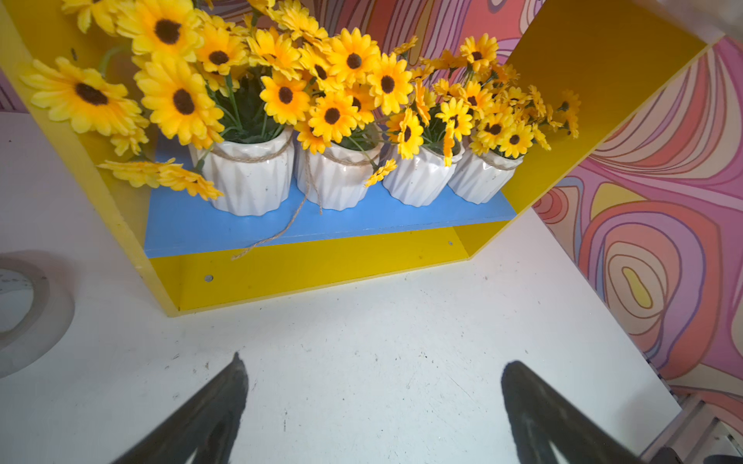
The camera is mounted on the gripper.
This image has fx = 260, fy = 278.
Input: Figure out whether the blue board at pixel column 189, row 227 lies left or right of the hand.
Output: Left
Input: How far should the end effector advance along its axis to be level with the blue board? Roughly is fine.
Output: 15 cm
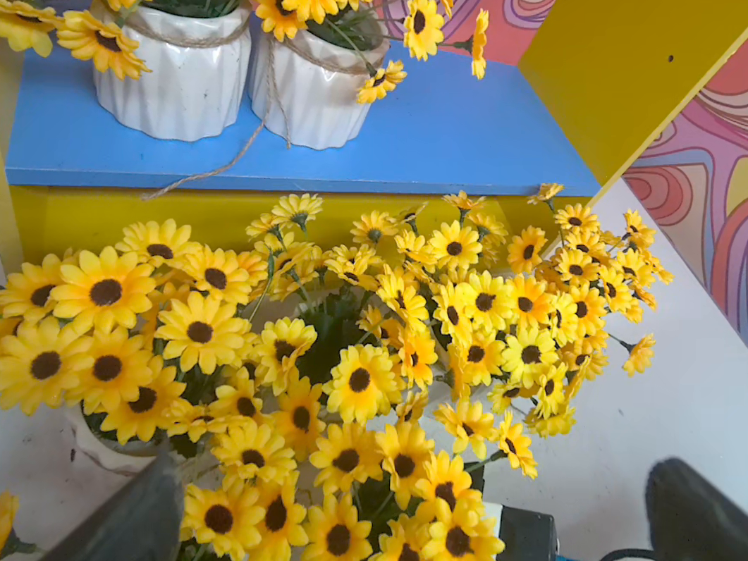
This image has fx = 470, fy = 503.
Input: Figure out whether the twine-tied sunflower pot at pixel column 180, row 103 lies left or right of the hand.
Output: Left
Input: How far should the end effector advance along its axis to be level with the twine-tied sunflower pot at pixel column 180, row 103? Roughly is fine.
Output: 22 cm
